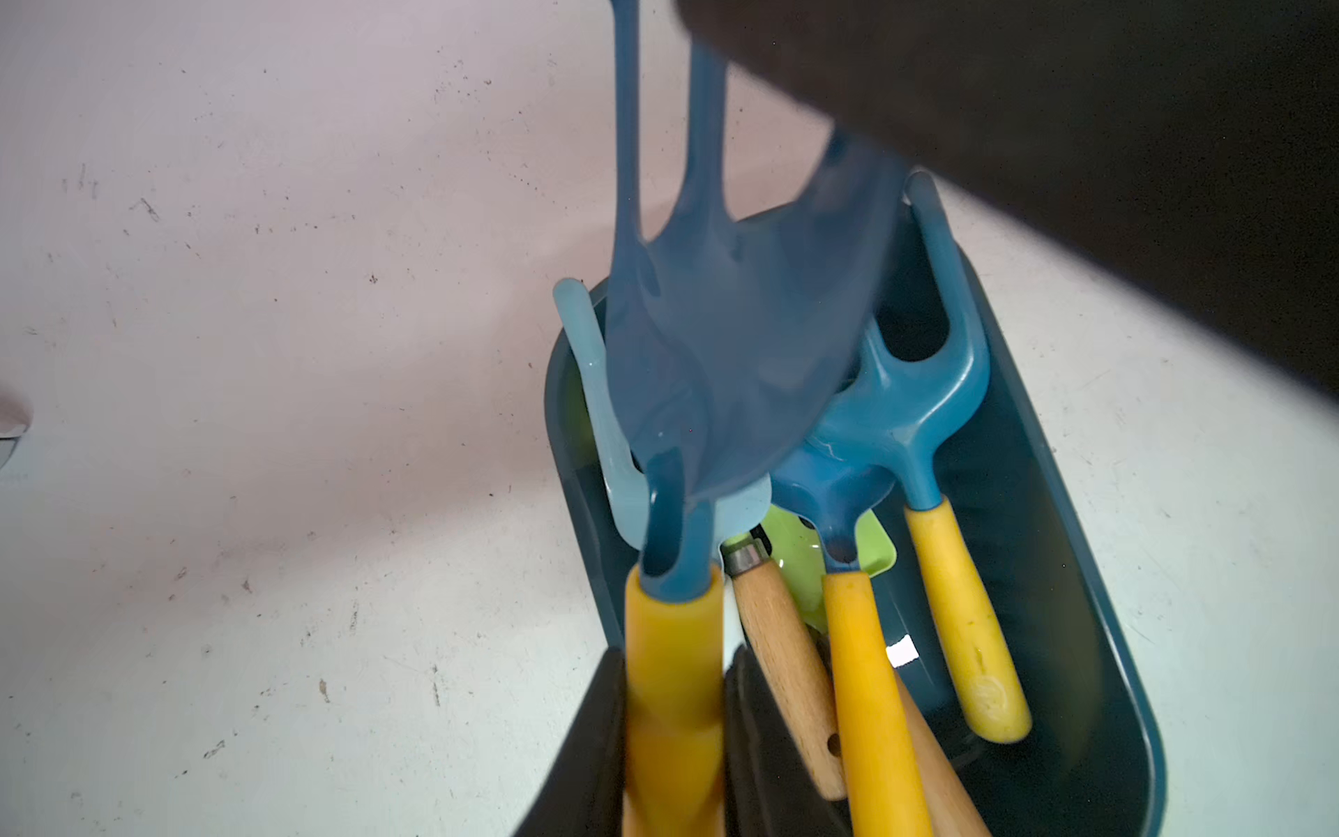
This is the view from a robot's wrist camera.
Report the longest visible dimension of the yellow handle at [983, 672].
about 3.9 inches
